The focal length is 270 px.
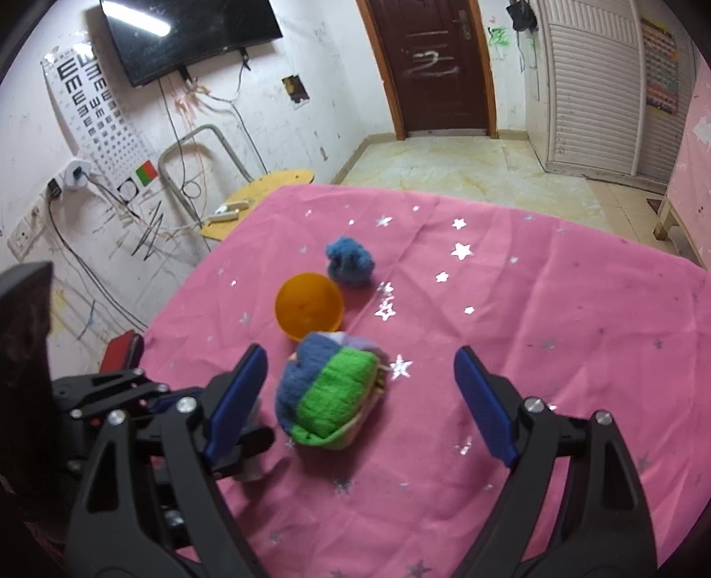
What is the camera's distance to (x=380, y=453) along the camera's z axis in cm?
11.6

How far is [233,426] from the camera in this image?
0.242 feet

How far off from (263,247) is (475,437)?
239 mm

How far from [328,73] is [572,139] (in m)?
1.761

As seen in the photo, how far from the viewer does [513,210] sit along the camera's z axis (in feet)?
0.647

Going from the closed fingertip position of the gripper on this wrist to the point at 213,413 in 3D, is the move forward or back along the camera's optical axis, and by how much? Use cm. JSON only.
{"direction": "back", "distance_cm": 6.2}

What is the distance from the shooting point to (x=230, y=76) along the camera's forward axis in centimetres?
88.3

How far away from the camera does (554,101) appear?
103.0 centimetres

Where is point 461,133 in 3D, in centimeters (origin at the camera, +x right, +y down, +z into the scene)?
(87.4, -126.4, 200.1)

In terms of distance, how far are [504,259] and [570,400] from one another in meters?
0.105

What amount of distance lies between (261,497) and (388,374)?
10.3 centimetres

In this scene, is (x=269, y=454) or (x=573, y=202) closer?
(x=269, y=454)

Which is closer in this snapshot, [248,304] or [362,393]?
[362,393]

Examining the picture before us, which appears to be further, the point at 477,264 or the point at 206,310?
the point at 206,310

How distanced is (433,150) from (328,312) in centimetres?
211.3

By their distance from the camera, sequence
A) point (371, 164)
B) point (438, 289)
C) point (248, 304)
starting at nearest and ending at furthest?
point (438, 289) → point (248, 304) → point (371, 164)

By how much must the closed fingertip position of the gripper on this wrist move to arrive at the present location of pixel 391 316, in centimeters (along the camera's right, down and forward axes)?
(1.8, -1.4, 3.9)

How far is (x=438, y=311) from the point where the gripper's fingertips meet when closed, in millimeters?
59

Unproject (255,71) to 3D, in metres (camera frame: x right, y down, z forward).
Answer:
(-0.534, -1.058, 1.012)

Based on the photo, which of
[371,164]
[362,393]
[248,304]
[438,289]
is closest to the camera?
[362,393]

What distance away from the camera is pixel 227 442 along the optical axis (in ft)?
0.222

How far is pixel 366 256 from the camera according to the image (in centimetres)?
18.0

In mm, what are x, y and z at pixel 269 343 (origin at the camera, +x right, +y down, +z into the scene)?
(-63, 44, 180)

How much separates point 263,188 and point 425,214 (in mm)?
825

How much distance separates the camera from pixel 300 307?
0.161 m

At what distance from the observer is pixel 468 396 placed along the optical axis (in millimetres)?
94

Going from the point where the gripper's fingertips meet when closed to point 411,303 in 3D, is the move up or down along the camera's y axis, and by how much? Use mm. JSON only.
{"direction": "up", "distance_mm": 22}
